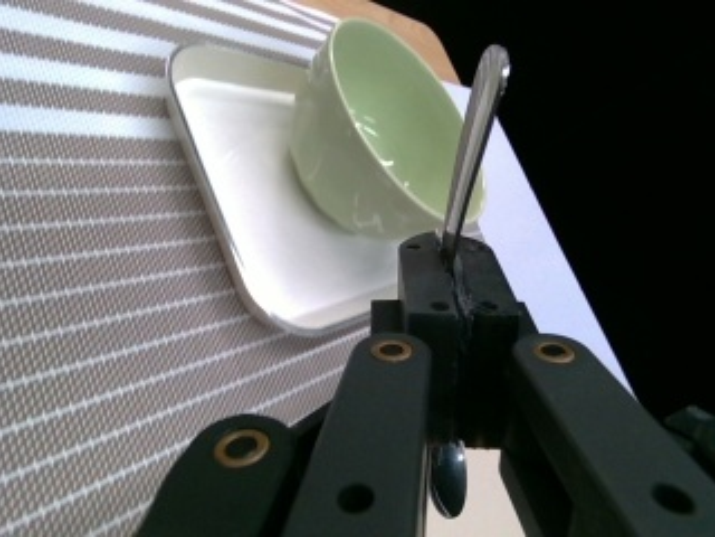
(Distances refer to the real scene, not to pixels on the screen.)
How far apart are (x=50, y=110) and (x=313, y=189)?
4.46 inches

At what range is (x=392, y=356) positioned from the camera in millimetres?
75

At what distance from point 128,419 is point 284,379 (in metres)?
0.065

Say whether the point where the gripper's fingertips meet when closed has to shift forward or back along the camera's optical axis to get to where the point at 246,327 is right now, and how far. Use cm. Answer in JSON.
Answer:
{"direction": "forward", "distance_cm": 10.2}

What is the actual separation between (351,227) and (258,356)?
0.275 ft

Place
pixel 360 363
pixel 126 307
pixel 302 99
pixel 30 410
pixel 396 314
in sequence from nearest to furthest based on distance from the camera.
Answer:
1. pixel 360 363
2. pixel 396 314
3. pixel 30 410
4. pixel 126 307
5. pixel 302 99

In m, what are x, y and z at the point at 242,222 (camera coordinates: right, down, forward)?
(-0.052, -0.021, 0.227)

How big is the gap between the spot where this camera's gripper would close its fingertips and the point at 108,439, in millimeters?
122

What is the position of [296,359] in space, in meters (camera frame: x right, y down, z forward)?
(-0.027, 0.041, 0.223)

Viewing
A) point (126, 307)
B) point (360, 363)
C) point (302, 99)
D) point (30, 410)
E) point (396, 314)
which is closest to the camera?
point (360, 363)

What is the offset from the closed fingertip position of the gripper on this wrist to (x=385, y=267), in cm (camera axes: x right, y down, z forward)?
(-0.1, -0.7, 18.0)

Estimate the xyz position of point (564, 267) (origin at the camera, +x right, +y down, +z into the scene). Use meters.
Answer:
(0.222, -0.001, 0.504)

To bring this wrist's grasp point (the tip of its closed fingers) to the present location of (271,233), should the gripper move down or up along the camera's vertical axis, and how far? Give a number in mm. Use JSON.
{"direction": "up", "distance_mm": 23}

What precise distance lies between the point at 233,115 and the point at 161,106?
3.6cm

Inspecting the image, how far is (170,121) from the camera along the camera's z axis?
0.754ft

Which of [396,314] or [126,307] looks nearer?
[396,314]

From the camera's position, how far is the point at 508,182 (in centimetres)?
49.3

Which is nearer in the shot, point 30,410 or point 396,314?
point 396,314

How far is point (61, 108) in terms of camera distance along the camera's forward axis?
7.73 inches

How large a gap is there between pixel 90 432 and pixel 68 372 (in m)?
0.021

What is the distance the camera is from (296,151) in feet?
0.818

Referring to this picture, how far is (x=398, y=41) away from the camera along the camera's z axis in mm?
274

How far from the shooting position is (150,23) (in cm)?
24.5

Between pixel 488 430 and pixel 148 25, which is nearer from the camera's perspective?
pixel 488 430

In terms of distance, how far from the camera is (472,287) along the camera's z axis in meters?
0.093

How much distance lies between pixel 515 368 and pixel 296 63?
0.290 meters

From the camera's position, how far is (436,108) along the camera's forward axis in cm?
29.8
